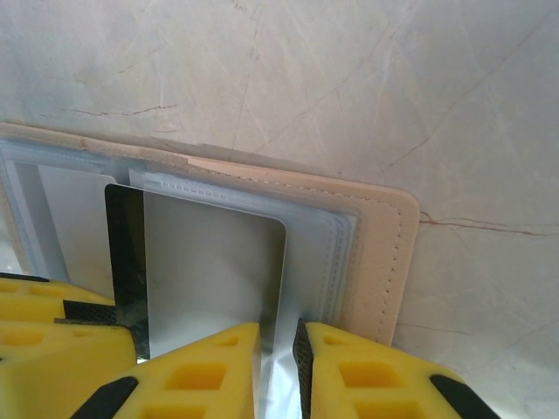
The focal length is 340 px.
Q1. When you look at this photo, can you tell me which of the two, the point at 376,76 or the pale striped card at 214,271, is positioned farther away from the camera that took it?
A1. Of the point at 376,76 and the pale striped card at 214,271, the more remote from the camera is the pale striped card at 214,271.

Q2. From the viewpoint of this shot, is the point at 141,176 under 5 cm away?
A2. no

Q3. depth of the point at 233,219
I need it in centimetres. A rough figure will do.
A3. The z-distance from the camera to the point at 233,219 is 9 cm.

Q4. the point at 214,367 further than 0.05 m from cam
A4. yes

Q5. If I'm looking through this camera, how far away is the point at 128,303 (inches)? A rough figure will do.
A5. Relative to the camera, the point at 128,303 sits at a depth of 5 in.

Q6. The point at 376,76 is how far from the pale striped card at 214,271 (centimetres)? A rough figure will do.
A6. The distance of the pale striped card at 214,271 from the point at 376,76 is about 7 cm.

